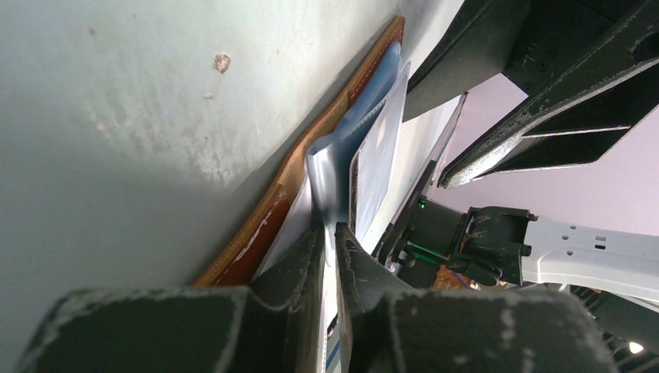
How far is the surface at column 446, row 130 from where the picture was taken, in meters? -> Depth: 0.538 meters.
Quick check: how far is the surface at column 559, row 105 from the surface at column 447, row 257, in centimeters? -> My estimate is 31.8 centimeters.
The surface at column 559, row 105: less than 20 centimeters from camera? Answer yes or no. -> Yes.
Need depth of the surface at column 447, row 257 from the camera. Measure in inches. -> That's 16.3 inches.
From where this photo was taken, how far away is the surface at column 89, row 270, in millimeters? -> Estimated at 57 millimeters.
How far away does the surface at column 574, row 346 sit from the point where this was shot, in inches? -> Roughly 1.2 inches.
